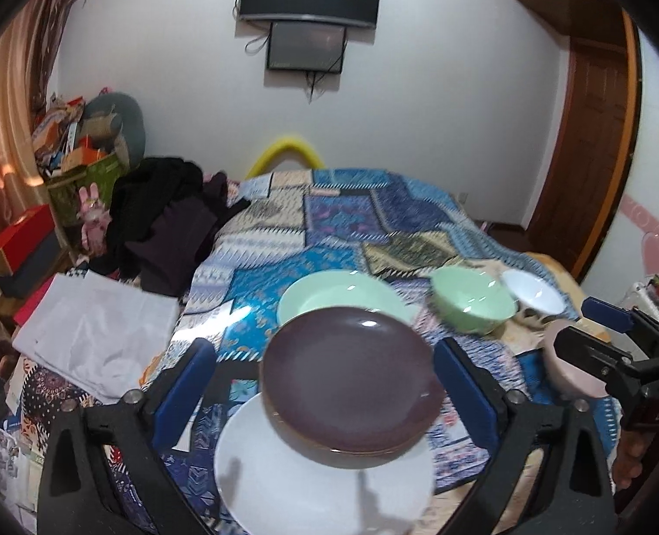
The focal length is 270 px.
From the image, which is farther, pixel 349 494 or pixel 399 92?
pixel 399 92

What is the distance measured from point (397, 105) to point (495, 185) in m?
1.02

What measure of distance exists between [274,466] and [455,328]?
27.7 cm

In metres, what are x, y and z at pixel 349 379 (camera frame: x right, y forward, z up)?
(0.021, 0.253, -0.113)

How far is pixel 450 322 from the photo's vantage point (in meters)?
0.33

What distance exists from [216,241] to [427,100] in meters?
1.44

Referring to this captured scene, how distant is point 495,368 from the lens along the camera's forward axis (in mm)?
265

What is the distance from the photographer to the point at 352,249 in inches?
19.49

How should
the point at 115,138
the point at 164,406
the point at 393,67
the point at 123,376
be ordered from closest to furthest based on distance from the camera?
the point at 164,406
the point at 123,376
the point at 115,138
the point at 393,67

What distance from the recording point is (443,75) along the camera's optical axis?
1.18 m

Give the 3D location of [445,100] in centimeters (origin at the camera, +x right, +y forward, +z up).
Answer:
(70.5, 127.6, 100.7)

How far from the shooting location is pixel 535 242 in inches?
70.25

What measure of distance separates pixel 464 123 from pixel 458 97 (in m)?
0.18

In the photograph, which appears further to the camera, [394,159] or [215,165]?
[394,159]

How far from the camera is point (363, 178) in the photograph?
799 millimetres

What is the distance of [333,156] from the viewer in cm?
143.4

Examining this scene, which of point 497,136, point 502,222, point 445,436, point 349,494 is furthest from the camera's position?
point 502,222

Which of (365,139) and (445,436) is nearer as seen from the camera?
(445,436)

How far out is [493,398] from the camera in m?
0.07

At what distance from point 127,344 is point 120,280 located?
21.9 cm

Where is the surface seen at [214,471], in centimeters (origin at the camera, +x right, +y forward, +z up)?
(-9.1, 15.4, -16.5)

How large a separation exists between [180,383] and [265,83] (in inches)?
57.51

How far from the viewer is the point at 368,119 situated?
1.32 m
